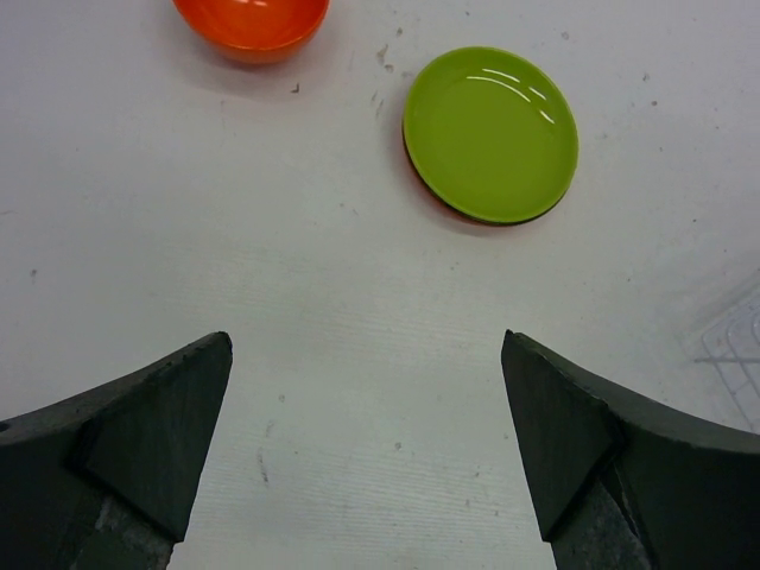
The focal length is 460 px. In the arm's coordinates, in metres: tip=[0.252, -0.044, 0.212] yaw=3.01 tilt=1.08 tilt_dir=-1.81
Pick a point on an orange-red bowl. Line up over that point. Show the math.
Orange-red bowl: at (249, 30)
Going straight down, the gripper lands at: (320, 383)
Offset right in the image ~ -0.066 m
Offset up in the image ~ 0.272 m
Image right, in the arm's axes = (cos(yaw), sin(yaw)) = (cos(3.01), sin(3.01)) = (-0.991, 0.131)
Image up, in the arm's axes = (-sin(yaw), cos(yaw)) = (-0.131, -0.991)
Move = offset right * image right + offset up * image up = -0.066 * (-0.991, 0.131) + 0.272 * (-0.131, -0.991) = (0.030, -0.278) m
Target = tip + move = (0.252, -0.044) + (0.030, -0.278) = (0.282, -0.322) m
Distance to move = sqrt(0.030**2 + (-0.278)**2) = 0.280 m
Already lined up (within 0.02 m)? 0.280 >= 0.02, so no
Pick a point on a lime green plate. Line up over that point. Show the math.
Lime green plate: at (489, 125)
Going straight down, the gripper lands at: (320, 383)
Offset right in the image ~ 0.134 m
Offset up in the image ~ 0.214 m
Image right, in the arm's axes = (cos(yaw), sin(yaw)) = (cos(3.01), sin(3.01)) = (-0.991, 0.131)
Image up, in the arm's axes = (-sin(yaw), cos(yaw)) = (-0.131, -0.991)
Move = offset right * image right + offset up * image up = 0.134 * (-0.991, 0.131) + 0.214 * (-0.131, -0.991) = (-0.161, -0.195) m
Target = tip + move = (0.252, -0.044) + (-0.161, -0.195) = (0.091, -0.239) m
Distance to move = sqrt((-0.161)**2 + (-0.195)**2) = 0.253 m
Already lined up (within 0.02 m)? 0.253 >= 0.02, so no
